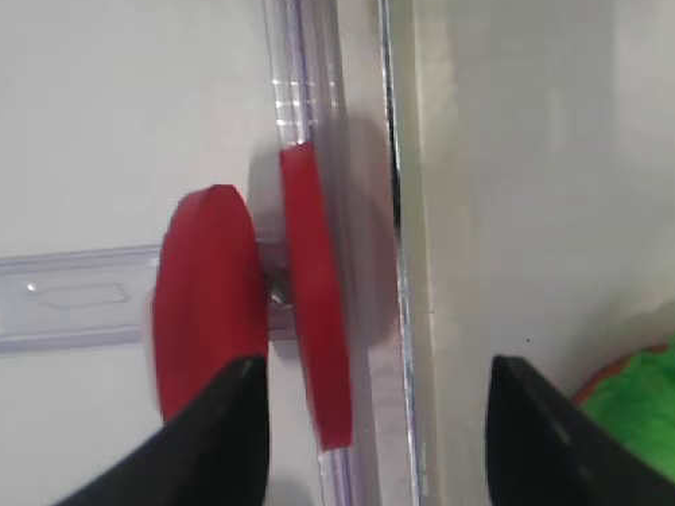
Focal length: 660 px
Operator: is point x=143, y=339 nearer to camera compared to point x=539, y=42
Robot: No.
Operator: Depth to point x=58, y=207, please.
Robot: Roughly 226 millimetres from the viewpoint.
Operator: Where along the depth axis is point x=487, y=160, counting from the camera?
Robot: Point x=487, y=160 sits about 214 millimetres away.
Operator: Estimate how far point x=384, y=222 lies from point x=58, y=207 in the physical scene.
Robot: About 109 millimetres, straight-line.
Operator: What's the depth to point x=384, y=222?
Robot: Its depth is about 221 millimetres.
